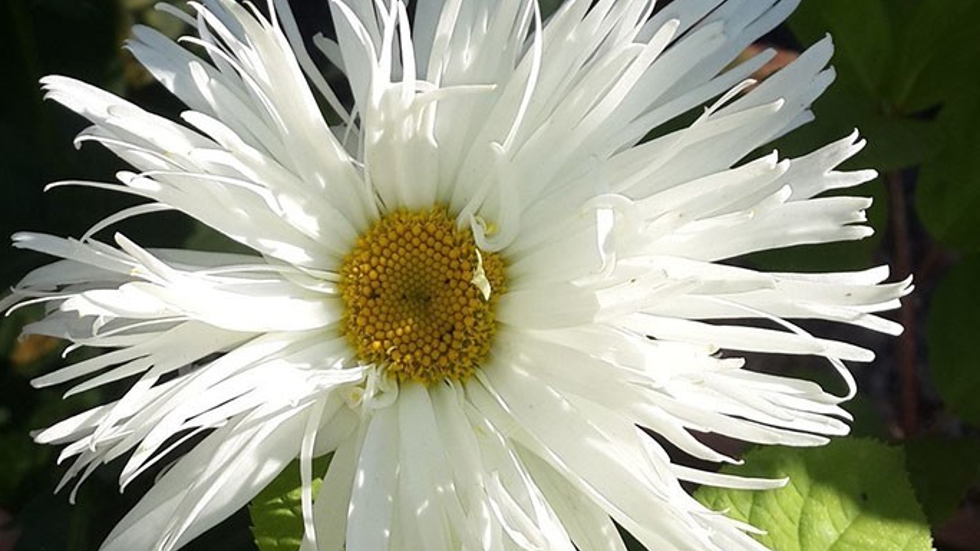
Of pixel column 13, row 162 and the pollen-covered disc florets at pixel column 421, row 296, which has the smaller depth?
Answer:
the pollen-covered disc florets at pixel column 421, row 296
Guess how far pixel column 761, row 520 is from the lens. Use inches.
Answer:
9.6 inches
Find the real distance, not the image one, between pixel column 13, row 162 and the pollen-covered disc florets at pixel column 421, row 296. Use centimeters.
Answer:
13.9 centimeters
